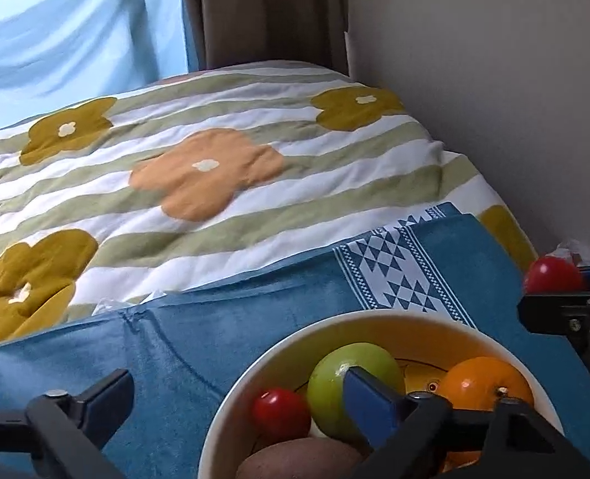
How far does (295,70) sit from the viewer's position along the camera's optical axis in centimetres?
114.4

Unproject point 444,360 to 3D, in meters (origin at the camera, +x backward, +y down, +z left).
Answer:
(-0.240, 0.073, -0.095)

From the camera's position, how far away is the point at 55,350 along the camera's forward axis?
0.258 m

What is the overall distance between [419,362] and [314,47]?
1308 mm

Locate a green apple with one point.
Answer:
[334, 373]

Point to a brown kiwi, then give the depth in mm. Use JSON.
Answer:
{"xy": [295, 462], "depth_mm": 172}

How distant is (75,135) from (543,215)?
1.104 m

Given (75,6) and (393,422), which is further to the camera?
(75,6)

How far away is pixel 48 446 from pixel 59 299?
0.547 metres

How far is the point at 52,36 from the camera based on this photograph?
109.9 centimetres

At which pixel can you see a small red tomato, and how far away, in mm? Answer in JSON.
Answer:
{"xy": [278, 412], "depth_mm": 199}

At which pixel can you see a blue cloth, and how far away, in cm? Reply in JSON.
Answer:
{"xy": [162, 340], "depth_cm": 26.6}

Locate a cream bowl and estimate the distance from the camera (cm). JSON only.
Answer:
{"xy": [246, 385], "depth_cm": 20.9}

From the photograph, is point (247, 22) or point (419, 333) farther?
point (247, 22)

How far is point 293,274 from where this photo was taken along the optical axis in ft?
1.025

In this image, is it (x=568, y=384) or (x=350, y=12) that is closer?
(x=568, y=384)

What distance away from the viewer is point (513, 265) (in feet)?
1.013

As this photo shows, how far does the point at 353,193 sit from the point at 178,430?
1.753 feet

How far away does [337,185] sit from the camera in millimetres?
713

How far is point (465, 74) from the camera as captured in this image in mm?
878

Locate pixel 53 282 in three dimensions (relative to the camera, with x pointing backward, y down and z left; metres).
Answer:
(-0.562, 0.062, 0.374)

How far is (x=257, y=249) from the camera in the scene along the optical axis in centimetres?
61.9
